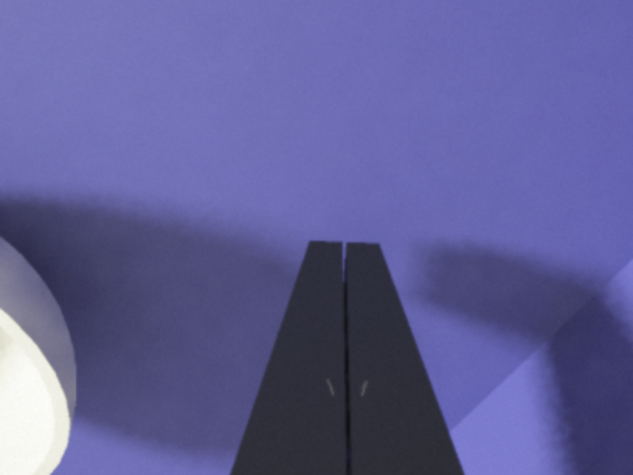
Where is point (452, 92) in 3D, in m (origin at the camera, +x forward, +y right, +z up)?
(0.117, 0.026, 0.028)

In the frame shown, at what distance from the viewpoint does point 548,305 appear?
147mm

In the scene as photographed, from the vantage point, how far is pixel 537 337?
154 millimetres

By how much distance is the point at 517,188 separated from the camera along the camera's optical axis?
129 millimetres

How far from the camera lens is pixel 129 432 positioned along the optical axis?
18.2 cm

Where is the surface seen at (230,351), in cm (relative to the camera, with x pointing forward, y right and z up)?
(16.1, -2.2, -2.9)

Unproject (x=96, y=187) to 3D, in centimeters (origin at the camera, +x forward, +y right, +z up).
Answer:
(13.3, -4.7, 1.1)

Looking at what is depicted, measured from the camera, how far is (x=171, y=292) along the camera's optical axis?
150 millimetres

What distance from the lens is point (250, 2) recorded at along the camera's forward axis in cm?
10.9

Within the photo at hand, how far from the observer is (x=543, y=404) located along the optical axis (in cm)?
14.6

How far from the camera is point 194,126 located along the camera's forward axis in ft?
0.41

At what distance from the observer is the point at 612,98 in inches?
4.58
